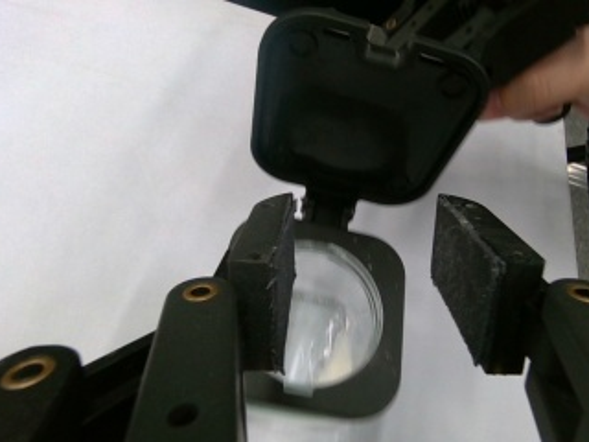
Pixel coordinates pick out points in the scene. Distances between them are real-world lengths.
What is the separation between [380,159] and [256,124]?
46mm

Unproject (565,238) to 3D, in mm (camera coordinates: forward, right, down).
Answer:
(283, 204, 13)

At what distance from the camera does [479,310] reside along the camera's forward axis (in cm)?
8.1

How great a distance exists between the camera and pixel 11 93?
0.924ft

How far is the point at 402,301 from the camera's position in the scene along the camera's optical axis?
15.7cm

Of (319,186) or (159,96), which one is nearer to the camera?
(319,186)

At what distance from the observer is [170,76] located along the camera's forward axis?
307 mm

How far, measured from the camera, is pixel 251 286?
3.10 inches

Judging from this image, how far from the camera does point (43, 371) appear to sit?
6.1 centimetres

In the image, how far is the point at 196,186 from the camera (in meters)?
0.27

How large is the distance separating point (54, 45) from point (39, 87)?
0.139 feet

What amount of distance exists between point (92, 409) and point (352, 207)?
0.406 feet

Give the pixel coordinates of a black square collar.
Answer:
(378, 369)

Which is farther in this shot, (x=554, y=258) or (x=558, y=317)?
(x=554, y=258)

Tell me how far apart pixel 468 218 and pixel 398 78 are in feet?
0.17

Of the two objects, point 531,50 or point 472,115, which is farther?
point 531,50

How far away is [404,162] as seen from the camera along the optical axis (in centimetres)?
14.3

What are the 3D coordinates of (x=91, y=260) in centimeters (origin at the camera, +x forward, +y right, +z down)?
(23.4, -11.4, 2.2)
